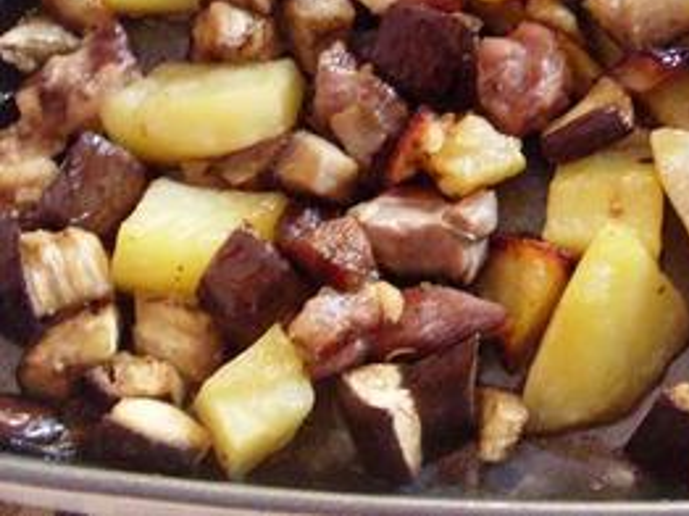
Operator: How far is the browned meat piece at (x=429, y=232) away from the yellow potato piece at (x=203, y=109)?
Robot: 3.0 inches
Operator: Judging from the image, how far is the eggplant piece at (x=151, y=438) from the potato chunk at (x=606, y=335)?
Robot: 4.6 inches
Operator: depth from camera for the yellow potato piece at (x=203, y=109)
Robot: 26.3 inches
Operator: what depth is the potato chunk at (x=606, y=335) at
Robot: 24.6 inches
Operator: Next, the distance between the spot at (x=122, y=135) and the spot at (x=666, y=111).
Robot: 5.9 inches
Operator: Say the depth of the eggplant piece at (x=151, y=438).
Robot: 23.6 inches
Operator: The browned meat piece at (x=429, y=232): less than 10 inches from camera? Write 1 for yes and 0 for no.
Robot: 0
